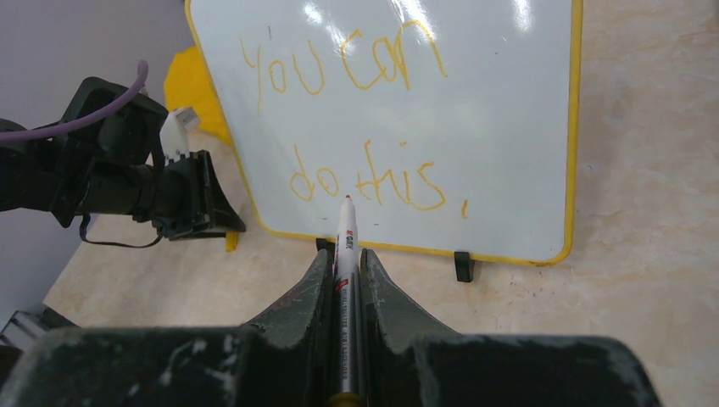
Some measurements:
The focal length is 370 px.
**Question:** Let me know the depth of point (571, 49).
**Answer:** It's about 22.7 cm away.

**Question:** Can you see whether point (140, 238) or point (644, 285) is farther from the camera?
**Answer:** That would be point (140, 238).

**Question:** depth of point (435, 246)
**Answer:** Roughly 34.9 cm.

